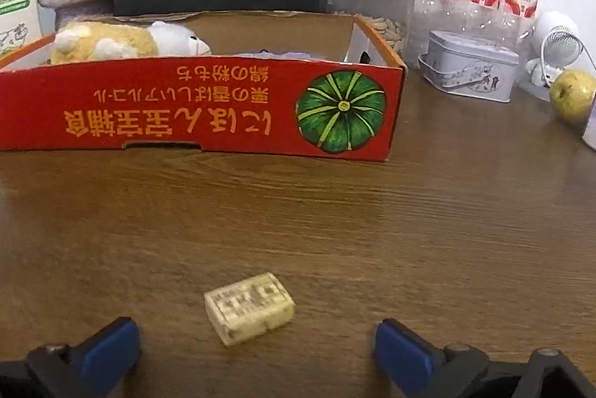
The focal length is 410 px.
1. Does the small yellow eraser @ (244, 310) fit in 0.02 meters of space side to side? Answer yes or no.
no
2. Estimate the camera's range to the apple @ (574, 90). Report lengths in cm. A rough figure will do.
36
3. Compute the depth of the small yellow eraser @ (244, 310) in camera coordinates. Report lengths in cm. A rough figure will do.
16
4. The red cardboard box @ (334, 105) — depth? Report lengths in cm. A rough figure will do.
25
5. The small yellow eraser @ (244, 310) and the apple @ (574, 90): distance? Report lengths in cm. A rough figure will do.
46
